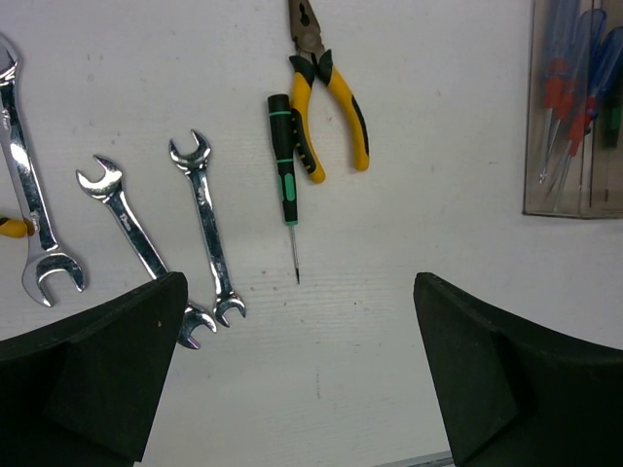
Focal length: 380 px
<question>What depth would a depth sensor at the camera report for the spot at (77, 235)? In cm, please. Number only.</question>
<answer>26.5</answer>
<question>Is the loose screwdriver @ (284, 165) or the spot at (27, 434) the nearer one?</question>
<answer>spot at (27, 434)</answer>
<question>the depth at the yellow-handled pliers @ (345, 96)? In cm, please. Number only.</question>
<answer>29.4</answer>
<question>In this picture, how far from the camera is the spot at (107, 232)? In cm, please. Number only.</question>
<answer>27.0</answer>
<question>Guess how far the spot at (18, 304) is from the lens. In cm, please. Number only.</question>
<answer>26.0</answer>
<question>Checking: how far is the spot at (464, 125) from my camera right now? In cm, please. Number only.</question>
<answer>33.3</answer>
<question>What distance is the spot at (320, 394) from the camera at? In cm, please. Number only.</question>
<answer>32.2</answer>
